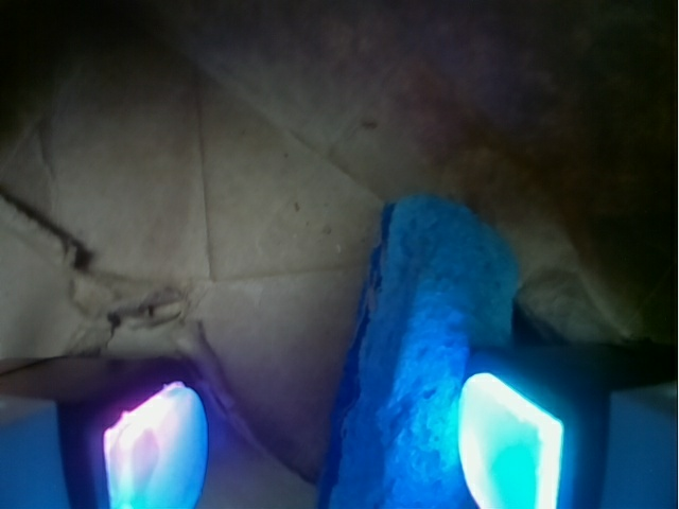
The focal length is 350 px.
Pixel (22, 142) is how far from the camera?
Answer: 6.6 cm
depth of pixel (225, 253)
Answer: 7.6 cm
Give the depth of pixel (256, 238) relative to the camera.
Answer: 7.8 cm
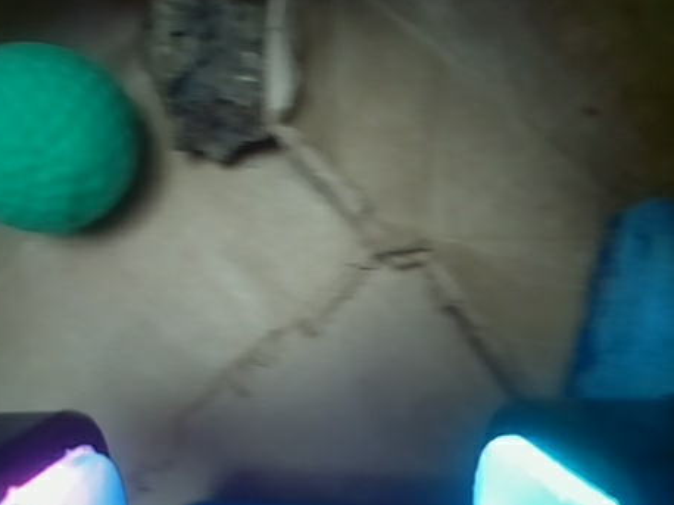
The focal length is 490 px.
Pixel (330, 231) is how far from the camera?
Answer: 12.6 cm
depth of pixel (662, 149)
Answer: 12.7 cm
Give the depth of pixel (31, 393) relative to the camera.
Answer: 11.1 cm
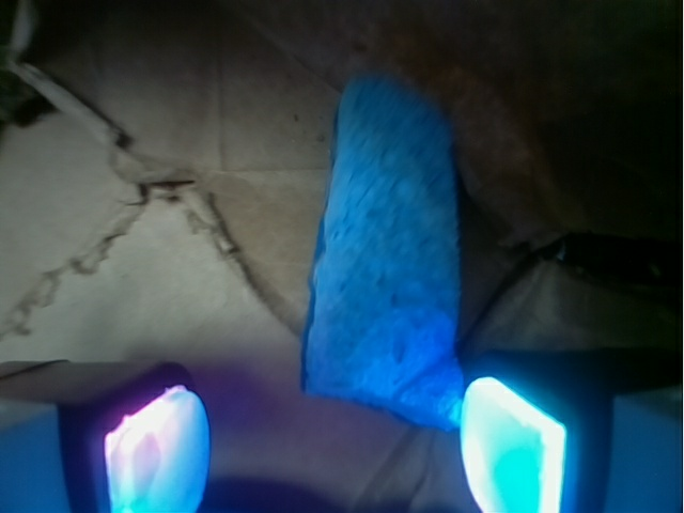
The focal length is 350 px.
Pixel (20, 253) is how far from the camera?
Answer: 8.5 cm
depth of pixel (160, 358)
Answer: 8.5 cm
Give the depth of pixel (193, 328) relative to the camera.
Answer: 8.7 cm
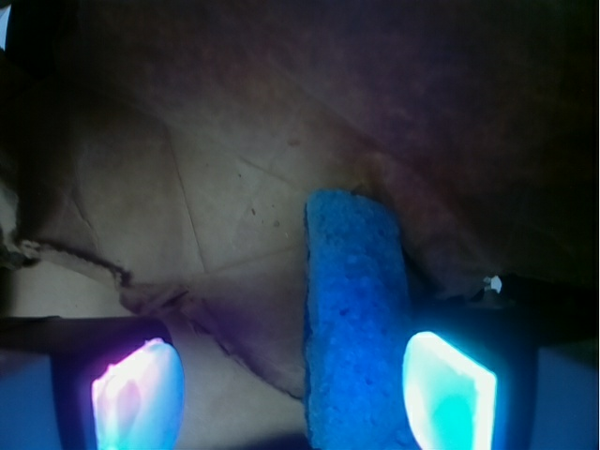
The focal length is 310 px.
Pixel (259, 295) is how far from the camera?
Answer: 10.2 cm
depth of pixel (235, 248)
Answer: 10.3 cm
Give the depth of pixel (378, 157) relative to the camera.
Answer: 9.6 cm
